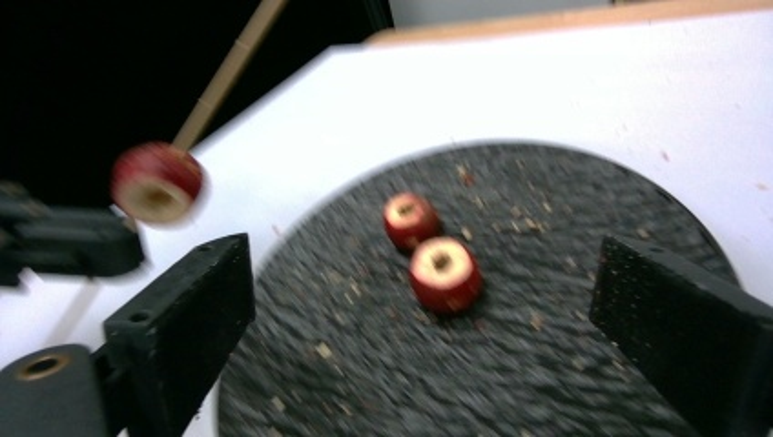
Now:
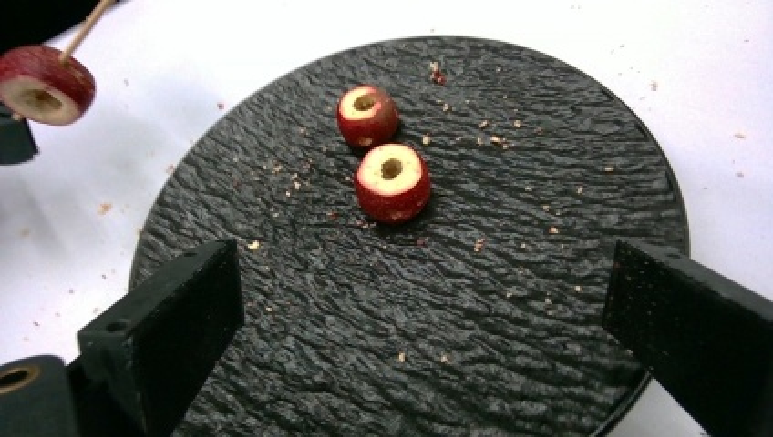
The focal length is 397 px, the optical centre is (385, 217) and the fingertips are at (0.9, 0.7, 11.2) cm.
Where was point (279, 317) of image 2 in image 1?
[357, 416]
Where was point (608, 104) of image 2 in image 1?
[626, 179]
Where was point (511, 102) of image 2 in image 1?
[538, 191]
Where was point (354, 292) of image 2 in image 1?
[426, 382]
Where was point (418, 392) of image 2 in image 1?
out of view
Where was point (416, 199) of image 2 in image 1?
[469, 285]
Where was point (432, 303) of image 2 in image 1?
[503, 383]
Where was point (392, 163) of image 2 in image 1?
[440, 255]
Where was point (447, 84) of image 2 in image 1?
[477, 184]
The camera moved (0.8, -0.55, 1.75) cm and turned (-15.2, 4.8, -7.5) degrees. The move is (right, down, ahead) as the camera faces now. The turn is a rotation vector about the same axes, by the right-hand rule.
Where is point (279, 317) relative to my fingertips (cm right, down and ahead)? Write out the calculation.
Same point in image 1: (357, 416)
Lens distortion: small
With the camera's turn undone = (357, 416) rotated by (15.2, -4.8, 7.5) degrees = (310, 292)
Disparity in x = 310 − 279 = 31 px
Pixels from centre = 310 − 385 = -75 px
Depth = (focal length × move right − pixels from centre × move ahead) / disparity = (397 × 0.8 − (-75) × 1.75) / 31 = (317.6 − (-131.25)) / 31 = 448.85 / 31 = 14.5 cm
Right of the camera = (x − centre x) × depth / focal length = (279 − 385) × 14.5 / 397 = -3.9 cm
Down from the camera = (y − centre y) × depth / focal length = (317 − 217) × 14.5 / 397 = 3.7 cm
From the fingertips = (right, down, depth) − fingertips = (-3.9, 3.7, 14.5) − (0.9, 0.7, 11.2) = (-4.8, 3.0, 3.3) cm
Would the fingertips close on that exact spot? no
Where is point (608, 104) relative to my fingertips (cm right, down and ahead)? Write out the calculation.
Same point in image 1: (626, 179)
Lens distortion: small
With the camera's turn undone = (626, 179) rotated by (15.2, -4.8, 7.5) degrees = (603, 103)
Disparity in x = 603 − 608 = -5 px, too small to triangulate
Depth ≈ 15.8 cm
Right of the camera = (x − centre x) × depth / focal length = (608 − 385) × 15.8 / 397 = 8.9 cm
Down from the camera = (y − centre y) × depth / focal length = (104 − 217) × 15.8 / 397 = -4.5 cm
From the fingertips = (right, down, depth) − fingertips = (8.9, -4.5, 15.8) − (0.9, 0.7, 11.2) = (8.0, -5.2, 4.6) cm
Would the fingertips close on that exact spot? no
